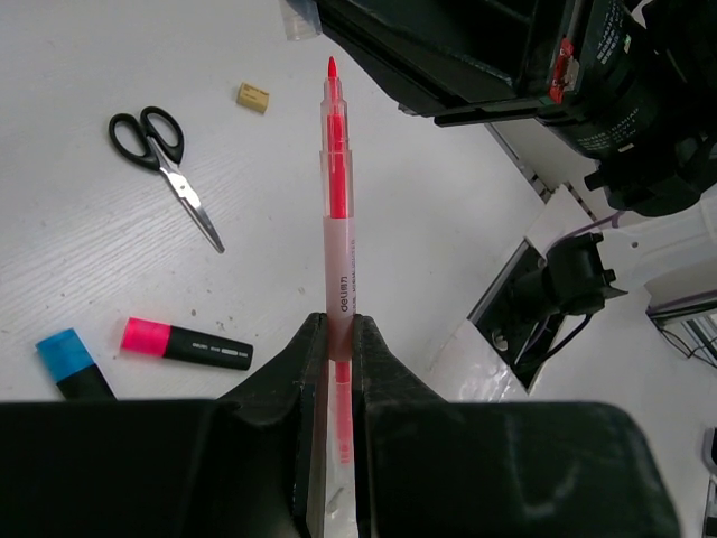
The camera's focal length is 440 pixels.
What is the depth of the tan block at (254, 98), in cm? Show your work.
Actual size ≈ 3.4 cm
Opposite edges: (237, 91), (267, 104)
Size in the image = √((267 − 237)² + (104 − 91)²) = 33 px
Distance from the camera = focal length × actual size / size in the image = 440 × 3.4 / 33 = 45.3 cm
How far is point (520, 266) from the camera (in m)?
0.64
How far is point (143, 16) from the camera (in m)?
0.46
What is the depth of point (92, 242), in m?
0.36
